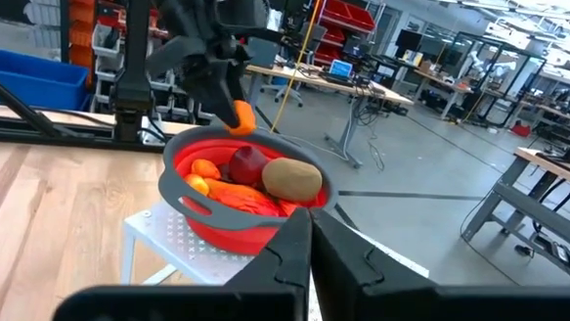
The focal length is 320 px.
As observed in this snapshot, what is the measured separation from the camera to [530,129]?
5.58 m

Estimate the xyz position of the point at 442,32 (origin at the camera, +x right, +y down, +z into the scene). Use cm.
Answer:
(275.8, -223.8, 564.9)

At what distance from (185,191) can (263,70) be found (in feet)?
7.46

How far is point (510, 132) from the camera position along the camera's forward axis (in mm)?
5804

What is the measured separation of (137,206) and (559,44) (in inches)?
269.91

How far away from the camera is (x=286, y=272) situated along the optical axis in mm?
62

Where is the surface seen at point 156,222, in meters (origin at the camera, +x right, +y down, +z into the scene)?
(-0.143, 0.069, 0.347)

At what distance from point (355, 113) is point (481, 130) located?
4.00 m

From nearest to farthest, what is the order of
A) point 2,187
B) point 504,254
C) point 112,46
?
point 2,187 < point 112,46 < point 504,254

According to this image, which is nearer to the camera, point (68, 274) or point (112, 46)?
point (68, 274)

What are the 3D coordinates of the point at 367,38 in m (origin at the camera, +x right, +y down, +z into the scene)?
(1.404, -2.088, 5.508)

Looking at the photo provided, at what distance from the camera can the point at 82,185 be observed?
0.57m

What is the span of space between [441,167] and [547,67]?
3.04 meters

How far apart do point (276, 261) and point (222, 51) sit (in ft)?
1.11

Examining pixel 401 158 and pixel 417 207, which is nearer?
pixel 417 207

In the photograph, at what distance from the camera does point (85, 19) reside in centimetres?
241.9

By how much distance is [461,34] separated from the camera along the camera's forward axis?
18.370 feet

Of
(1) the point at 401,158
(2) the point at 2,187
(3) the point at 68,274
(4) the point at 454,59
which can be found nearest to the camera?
(3) the point at 68,274

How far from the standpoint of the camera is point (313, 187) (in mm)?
361

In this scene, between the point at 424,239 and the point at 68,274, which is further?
the point at 424,239

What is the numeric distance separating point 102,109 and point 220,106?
2.32m

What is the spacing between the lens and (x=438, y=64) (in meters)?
5.76

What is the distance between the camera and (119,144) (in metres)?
0.70
